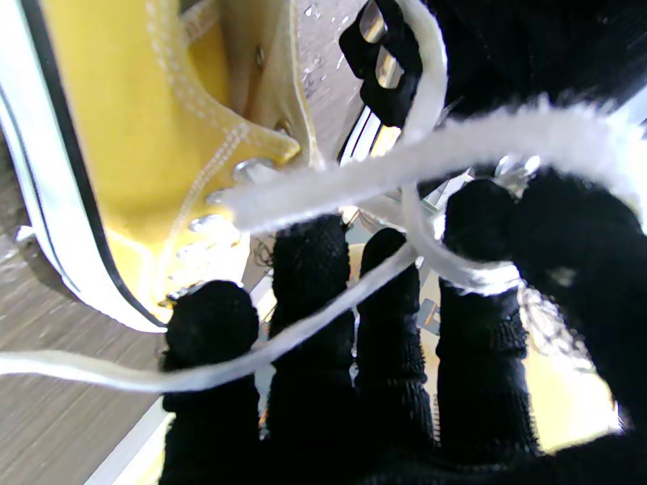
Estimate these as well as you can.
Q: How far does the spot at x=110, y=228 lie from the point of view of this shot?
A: about 118 mm
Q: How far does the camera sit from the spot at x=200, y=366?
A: about 92 mm
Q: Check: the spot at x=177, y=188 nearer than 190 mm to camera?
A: yes
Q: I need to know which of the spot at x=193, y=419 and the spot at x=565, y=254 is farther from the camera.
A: the spot at x=193, y=419
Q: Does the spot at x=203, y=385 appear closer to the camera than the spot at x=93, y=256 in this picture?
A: yes
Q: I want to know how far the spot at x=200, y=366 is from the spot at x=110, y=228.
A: about 56 mm
